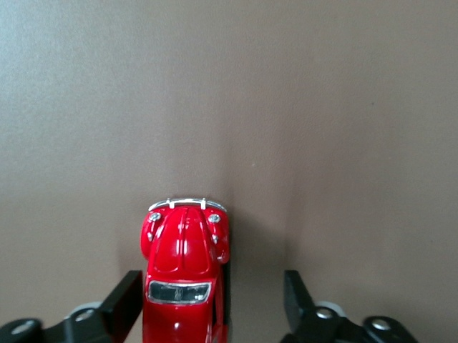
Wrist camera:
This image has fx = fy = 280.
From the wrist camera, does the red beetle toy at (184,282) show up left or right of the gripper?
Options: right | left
left
